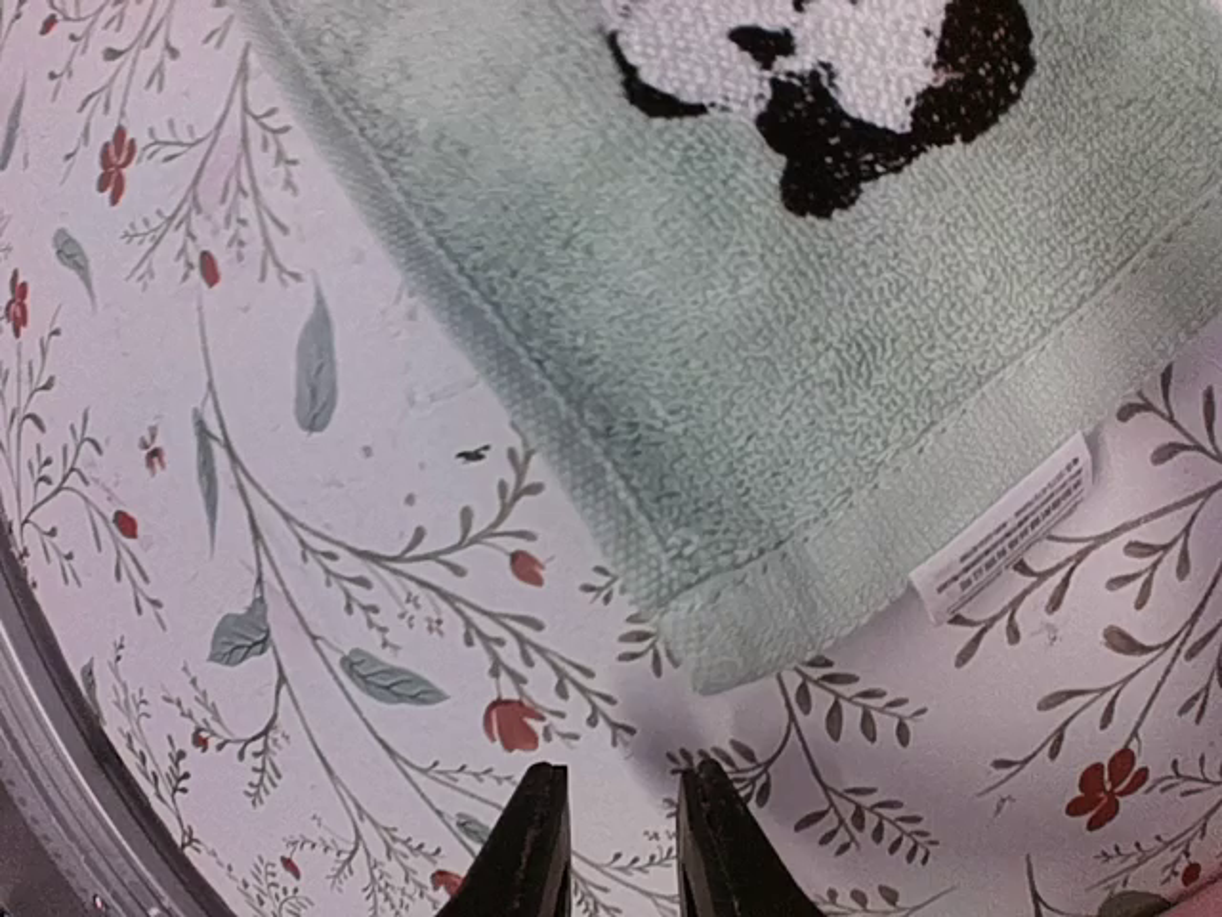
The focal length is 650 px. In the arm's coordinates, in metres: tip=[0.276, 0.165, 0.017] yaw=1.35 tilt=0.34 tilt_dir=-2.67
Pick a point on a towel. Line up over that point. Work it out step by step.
Towel: pixel (799, 268)
Spot straight below the gripper: (638, 740)
Error right in the picture ≈ 0.024 m
Error up in the picture ≈ 0.077 m
Picture right, in the arm's axes = (cos(yaw), sin(yaw)) = (cos(1.35), sin(1.35)) = (0.219, 0.976)
Picture up, in the arm's axes = (-sin(yaw), cos(yaw)) = (-0.976, 0.219)
Move = error right × picture right + error up × picture up = 0.024 × (0.219, 0.976) + 0.077 × (-0.976, 0.219) = (-0.070, 0.040) m
Target = tip + move = (0.276, 0.165) + (-0.070, 0.040) = (0.206, 0.205) m
Distance to move = √((-0.070)² + 0.040²) = 0.081 m
Lined up before the move (within 0.02 m)? 0.081 ≥ 0.02, so no
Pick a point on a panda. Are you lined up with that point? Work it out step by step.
Panda: pixel (850, 86)
Spot straight below the gripper: (638, 740)
Error right in the picture ≈ 0.032 m
Error up in the picture ≈ 0.101 m
Picture right, in the arm's axes = (cos(yaw), sin(yaw)) = (cos(1.35), sin(1.35)) = (0.219, 0.976)
Picture up, in the arm's axes = (-sin(yaw), cos(yaw)) = (-0.976, 0.219)
Move = error right × picture right + error up × picture up = 0.032 × (0.219, 0.976) + 0.101 × (-0.976, 0.219) = (-0.092, 0.053) m
Target = tip + move = (0.276, 0.165) + (-0.092, 0.053) = (0.184, 0.218) m
Distance to move = √((-0.092)² + 0.053²) = 0.106 m
Lined up (within 0.02 m)? 0.106 ≥ 0.02, so no
